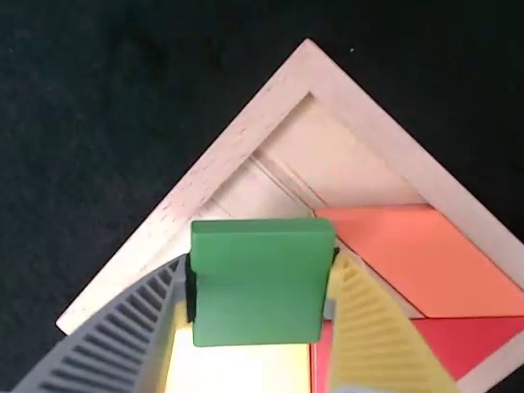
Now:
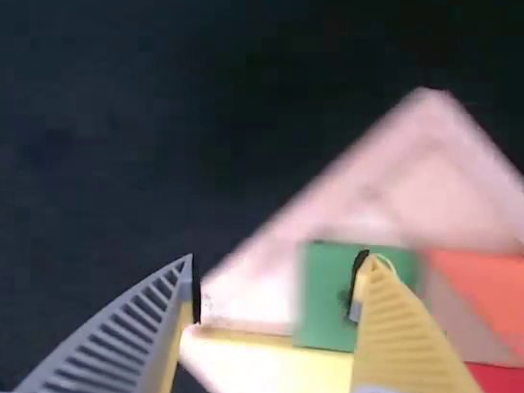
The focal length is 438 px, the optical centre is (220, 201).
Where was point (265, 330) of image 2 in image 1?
hidden
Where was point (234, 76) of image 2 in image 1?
[97, 56]
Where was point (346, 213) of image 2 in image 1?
[237, 184]
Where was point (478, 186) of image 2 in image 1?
[363, 138]
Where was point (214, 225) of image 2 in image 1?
[109, 213]
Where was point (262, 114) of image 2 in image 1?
[134, 92]
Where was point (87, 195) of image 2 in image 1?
out of view
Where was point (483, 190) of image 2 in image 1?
[369, 142]
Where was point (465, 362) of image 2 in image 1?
hidden
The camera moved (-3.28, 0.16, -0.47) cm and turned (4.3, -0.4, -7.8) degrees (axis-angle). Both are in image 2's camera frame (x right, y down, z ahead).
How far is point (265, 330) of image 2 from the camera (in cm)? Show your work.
Same point in image 1: hidden, so can't triangulate
Depth ≈ 14.5 cm
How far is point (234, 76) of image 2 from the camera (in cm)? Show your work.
Same point in image 1: (97, 56)
Lens distortion: small
Corrected for the turn = (97, 56) rotated by (-4.3, 0.4, 7.8) degrees = (121, 77)
Shift in x = 121 − 234 = -113 px
Pixels from centre = 121 − 220 = -99 px
Depth = (focal length × move right − pixels from centre × move ahead) ÷ shift = (438 × (-3.28) − (-99) × (-0.47)) ÷ (-113) = (-1436.64 − 46.53) ÷ (-113) = -1483.17 ÷ (-113) = 13.1 cm
